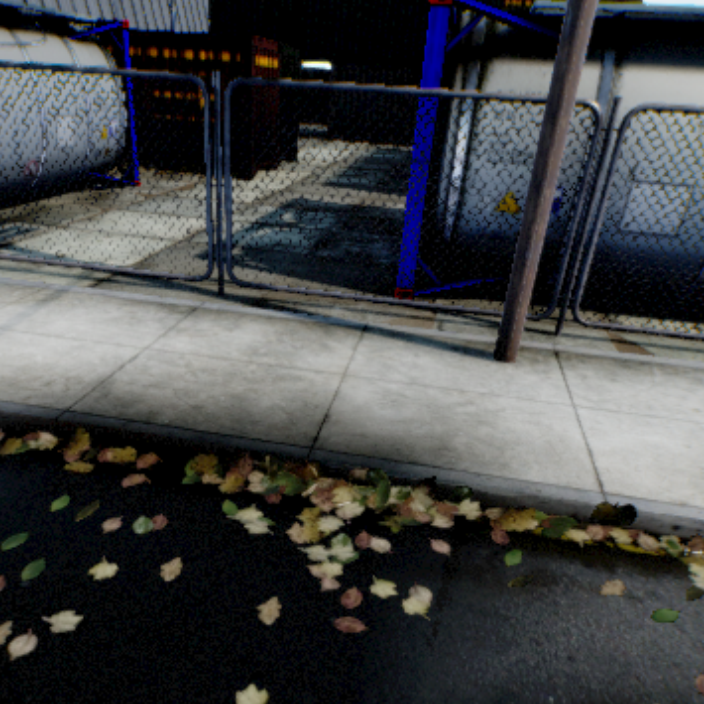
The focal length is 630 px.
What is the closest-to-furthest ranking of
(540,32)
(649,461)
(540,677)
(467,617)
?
1. (540,677)
2. (467,617)
3. (649,461)
4. (540,32)

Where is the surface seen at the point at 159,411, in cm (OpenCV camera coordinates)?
(-144, 46, 464)

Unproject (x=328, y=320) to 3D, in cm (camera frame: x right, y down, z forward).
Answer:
(-27, -29, 692)

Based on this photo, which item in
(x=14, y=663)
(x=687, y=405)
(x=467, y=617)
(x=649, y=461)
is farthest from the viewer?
(x=687, y=405)

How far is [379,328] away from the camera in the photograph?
6811 mm

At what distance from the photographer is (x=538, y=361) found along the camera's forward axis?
6.24 metres

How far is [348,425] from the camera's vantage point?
4681 mm

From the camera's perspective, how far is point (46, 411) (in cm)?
449

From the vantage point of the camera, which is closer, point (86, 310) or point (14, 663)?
point (14, 663)

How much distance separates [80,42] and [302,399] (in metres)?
10.8

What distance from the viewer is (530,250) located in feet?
18.9

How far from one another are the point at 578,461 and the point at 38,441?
12.6ft

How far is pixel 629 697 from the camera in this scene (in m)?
2.79

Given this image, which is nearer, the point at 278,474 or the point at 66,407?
the point at 278,474

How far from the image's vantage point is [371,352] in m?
6.14

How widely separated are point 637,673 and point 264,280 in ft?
20.7

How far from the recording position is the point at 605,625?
10.6 ft

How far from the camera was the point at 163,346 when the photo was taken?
5.87 meters

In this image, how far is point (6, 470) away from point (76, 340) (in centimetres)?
199

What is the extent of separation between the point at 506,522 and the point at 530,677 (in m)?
1.22

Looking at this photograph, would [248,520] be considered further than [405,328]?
No

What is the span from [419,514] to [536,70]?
5.18m

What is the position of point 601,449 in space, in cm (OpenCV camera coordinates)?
(180, 73, 466)
